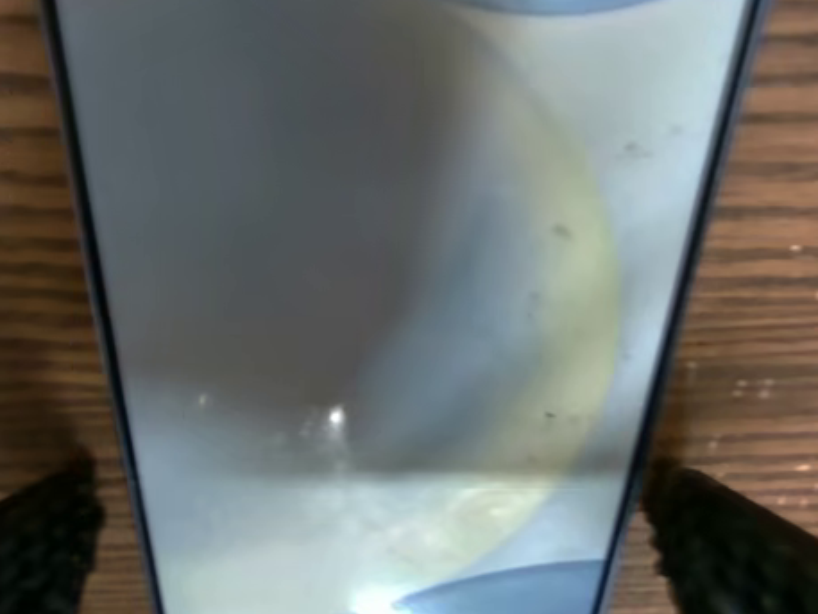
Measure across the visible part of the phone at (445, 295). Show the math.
Actual size ~ 8.1 cm
Edges: (93, 295), (684, 295)
Apparent size = 684 - 93 = 591 px
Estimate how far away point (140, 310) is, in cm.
7.7
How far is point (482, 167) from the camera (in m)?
0.069
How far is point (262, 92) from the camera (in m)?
0.066
